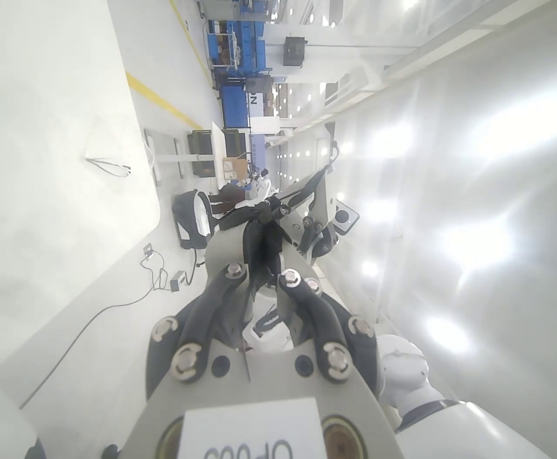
**Give the depth of the point at <127, 427> relative to the camera.
(A) 49 inches
(B) 24 inches**
A

**Give the depth of the point at <154, 394> relative to the camera. No need to be exact.**
2 inches

**Give the depth of the point at <67, 381> relative to the camera.
(A) 64 inches
(B) 35 inches**
B

